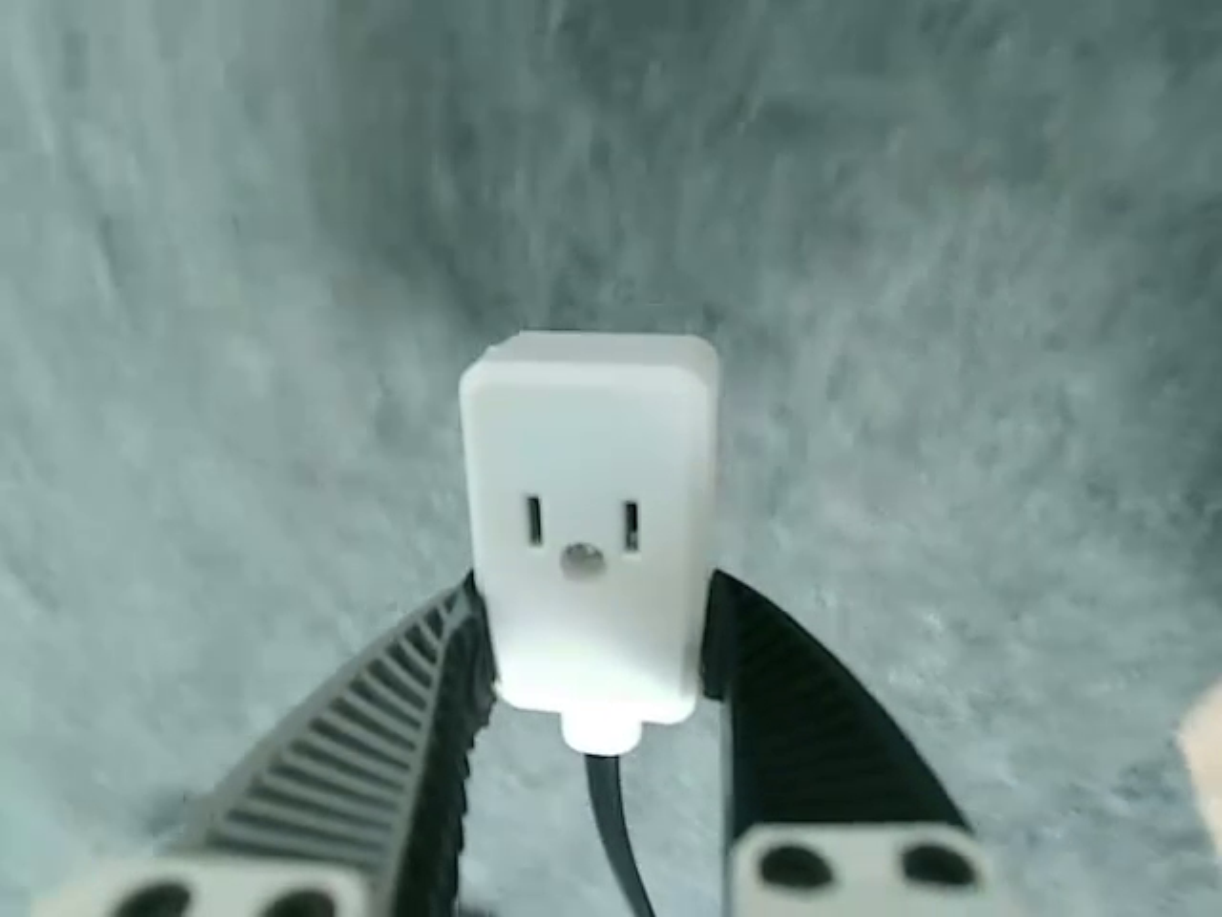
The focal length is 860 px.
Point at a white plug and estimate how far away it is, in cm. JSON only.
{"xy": [587, 428], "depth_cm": 10.1}
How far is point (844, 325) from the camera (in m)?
0.155
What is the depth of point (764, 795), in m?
0.082
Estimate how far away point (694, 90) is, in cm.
14.5
